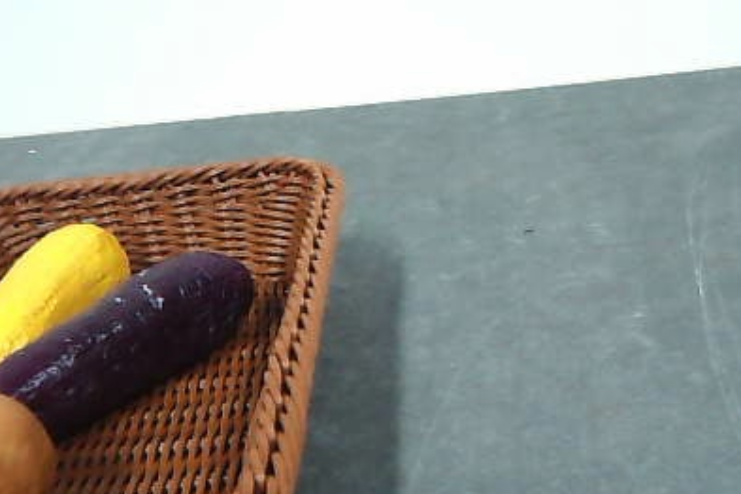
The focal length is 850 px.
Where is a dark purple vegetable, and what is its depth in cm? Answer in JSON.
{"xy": [178, 308], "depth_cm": 35.1}
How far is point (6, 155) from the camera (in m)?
0.666
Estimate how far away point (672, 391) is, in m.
0.352
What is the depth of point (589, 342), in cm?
38.7
